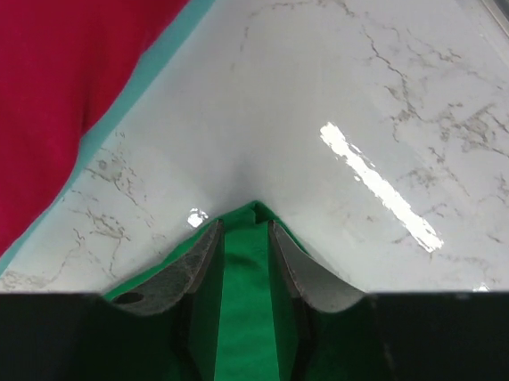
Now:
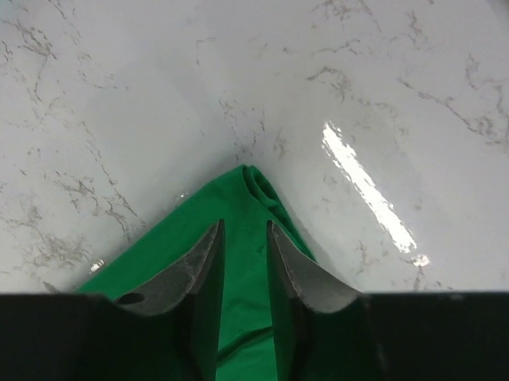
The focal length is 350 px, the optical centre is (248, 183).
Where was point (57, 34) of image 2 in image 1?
[129, 219]
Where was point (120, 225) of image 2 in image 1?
hidden
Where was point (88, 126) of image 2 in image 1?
hidden
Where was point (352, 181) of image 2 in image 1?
hidden
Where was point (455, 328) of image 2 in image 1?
on the gripper
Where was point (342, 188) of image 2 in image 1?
hidden
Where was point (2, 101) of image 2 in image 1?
[76, 280]
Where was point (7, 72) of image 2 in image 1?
[80, 255]
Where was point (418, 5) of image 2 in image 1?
[506, 169]
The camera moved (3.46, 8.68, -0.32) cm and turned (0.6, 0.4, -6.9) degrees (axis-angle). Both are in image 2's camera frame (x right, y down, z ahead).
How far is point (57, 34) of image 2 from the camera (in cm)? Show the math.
Match in image 1: (129, 219)
Lens distortion: small
With the camera's turn undone = (129, 219) rotated by (-0.6, -0.4, 6.9) degrees = (122, 208)
Shift in y = 208 - 34 = 174 px
Pixels from centre = 208 - 183 = 25 px
Depth = (focal length * move down - pixels from centre * move ahead) / shift = (350 * 8.68 - 25 * (-0.32)) / 174 = (3038 - (-8)) / 174 = 3046 / 174 = 17.5 cm
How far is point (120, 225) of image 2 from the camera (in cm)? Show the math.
Match in image 1: hidden, so can't triangulate
Depth by eye ~ 19.9 cm
